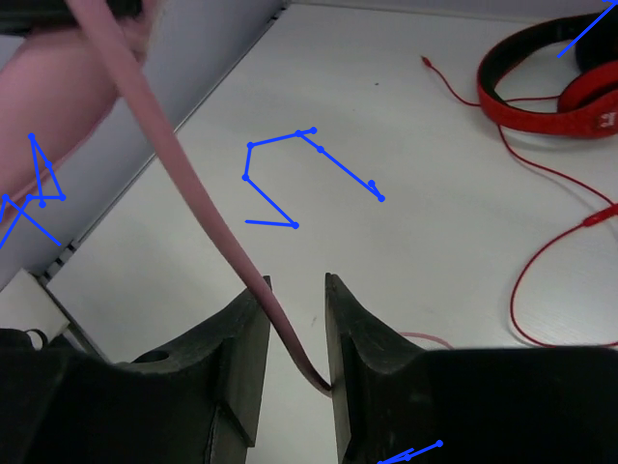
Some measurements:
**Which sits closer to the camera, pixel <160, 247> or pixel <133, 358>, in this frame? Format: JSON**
{"value": "pixel <133, 358>"}

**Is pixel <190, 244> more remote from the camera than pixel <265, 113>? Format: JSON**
{"value": false}

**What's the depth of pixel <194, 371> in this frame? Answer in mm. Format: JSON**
{"value_mm": 60}

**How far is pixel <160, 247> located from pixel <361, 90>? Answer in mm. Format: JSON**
{"value_mm": 383}

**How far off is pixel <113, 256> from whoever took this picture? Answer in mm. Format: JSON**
{"value_mm": 589}

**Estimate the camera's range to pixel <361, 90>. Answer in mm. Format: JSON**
{"value_mm": 580}

